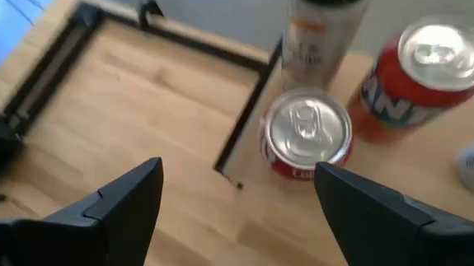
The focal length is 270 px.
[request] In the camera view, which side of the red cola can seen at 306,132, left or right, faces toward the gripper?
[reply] left
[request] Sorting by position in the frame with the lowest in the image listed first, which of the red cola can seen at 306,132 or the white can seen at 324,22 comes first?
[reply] the red cola can
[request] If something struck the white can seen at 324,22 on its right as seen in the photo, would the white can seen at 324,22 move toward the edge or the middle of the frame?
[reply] the middle
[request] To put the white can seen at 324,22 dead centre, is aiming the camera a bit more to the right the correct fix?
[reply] yes
